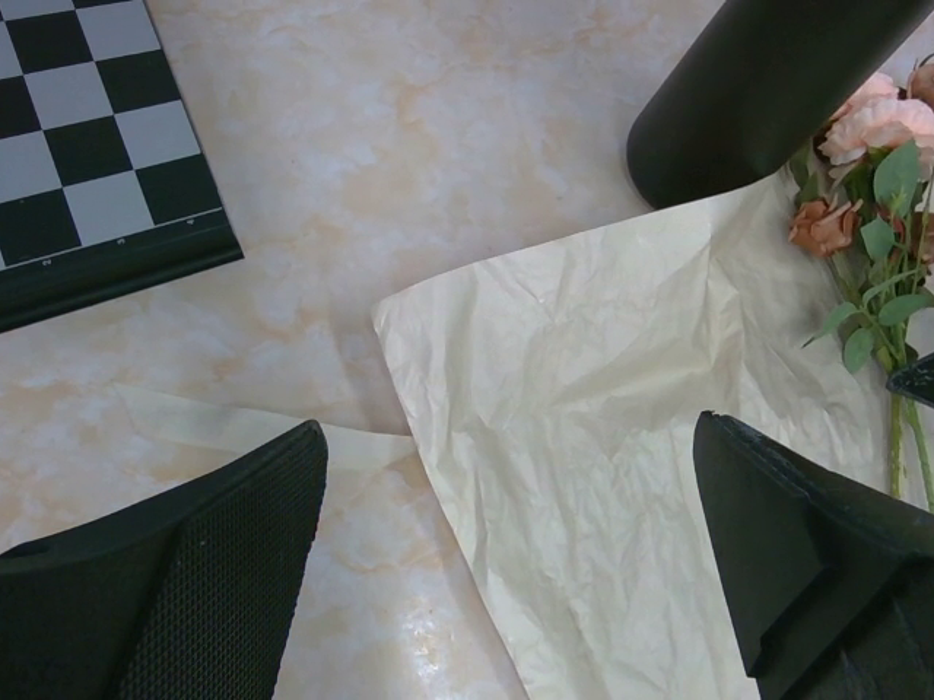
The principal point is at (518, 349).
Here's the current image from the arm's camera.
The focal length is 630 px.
Starting at the gripper's fingertips, how far do you go along each camera axis (x right, y up, z forward) to get to the bouquet? Answer in centimetres as x, y, z. Answer: (24.3, 10.7, 28.8)
